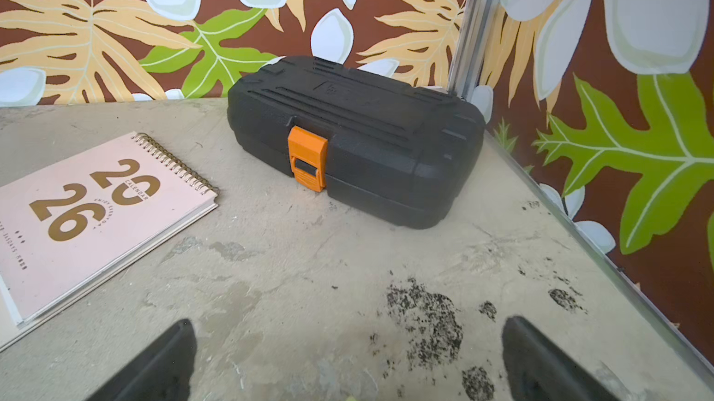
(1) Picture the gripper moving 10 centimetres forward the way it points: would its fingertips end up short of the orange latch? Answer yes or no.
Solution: yes
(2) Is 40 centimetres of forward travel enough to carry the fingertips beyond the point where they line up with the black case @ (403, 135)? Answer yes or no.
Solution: yes
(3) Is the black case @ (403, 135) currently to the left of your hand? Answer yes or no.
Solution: no
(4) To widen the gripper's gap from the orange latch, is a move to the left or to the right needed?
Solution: right
